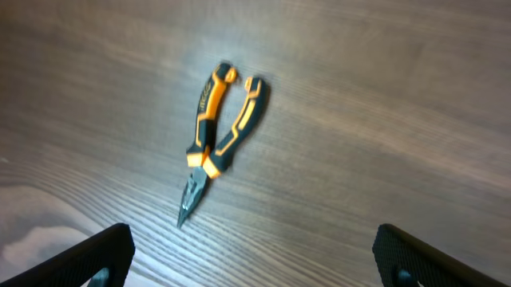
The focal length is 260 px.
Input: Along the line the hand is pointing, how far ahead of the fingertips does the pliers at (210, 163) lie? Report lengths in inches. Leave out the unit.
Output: 5.4
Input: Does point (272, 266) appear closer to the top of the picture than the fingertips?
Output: no
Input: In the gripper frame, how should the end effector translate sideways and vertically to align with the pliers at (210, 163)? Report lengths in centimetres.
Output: left 4.2 and down 5.1
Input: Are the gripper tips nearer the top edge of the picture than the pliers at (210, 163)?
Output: no
